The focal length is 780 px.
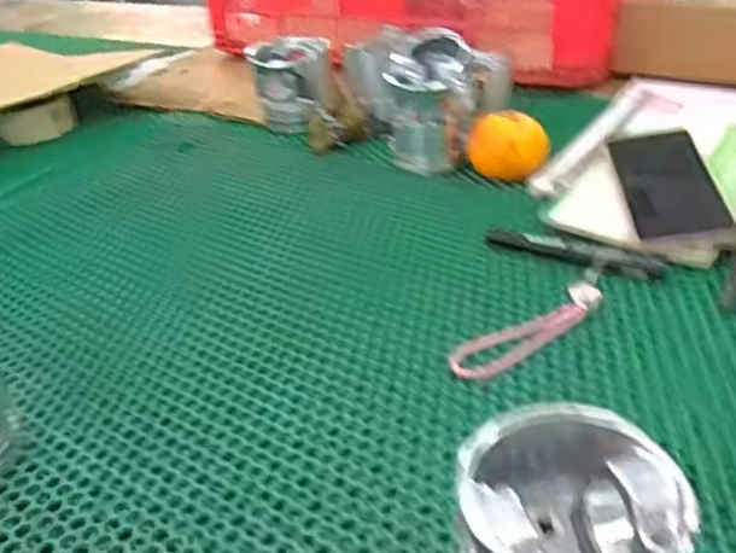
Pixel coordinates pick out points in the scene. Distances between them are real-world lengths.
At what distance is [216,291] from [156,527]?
0.824 ft

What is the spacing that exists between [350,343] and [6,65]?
0.841 metres

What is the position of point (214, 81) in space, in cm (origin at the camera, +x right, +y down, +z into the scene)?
(-22.4, -28.4, 113.0)

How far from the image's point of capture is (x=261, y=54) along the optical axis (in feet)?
2.940

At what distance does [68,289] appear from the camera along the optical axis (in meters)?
0.673

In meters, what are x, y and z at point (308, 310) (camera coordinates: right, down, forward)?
(-0.047, 0.027, 0.616)

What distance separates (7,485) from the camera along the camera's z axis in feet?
1.538

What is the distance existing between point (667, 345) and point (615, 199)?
16.5 cm

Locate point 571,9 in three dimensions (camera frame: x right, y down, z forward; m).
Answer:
(0.226, -0.297, 0.862)

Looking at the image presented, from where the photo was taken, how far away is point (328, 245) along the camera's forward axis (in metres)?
0.704

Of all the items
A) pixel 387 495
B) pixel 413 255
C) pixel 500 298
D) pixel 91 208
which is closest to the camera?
pixel 387 495

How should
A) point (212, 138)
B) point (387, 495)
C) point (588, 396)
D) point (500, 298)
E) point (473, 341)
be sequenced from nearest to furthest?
point (387, 495) → point (588, 396) → point (473, 341) → point (500, 298) → point (212, 138)

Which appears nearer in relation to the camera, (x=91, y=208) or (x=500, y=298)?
(x=500, y=298)

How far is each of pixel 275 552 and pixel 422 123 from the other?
492 mm

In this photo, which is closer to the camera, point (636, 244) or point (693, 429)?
point (693, 429)

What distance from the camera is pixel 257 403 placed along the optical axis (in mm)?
513

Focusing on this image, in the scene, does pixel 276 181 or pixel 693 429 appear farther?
pixel 276 181

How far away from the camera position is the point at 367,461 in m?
0.457

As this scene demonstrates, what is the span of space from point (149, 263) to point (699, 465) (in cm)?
48.2

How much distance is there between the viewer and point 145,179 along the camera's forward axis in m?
0.851

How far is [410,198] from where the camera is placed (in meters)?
0.748

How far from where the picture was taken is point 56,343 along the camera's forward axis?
0.589 metres

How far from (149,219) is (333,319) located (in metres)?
0.280
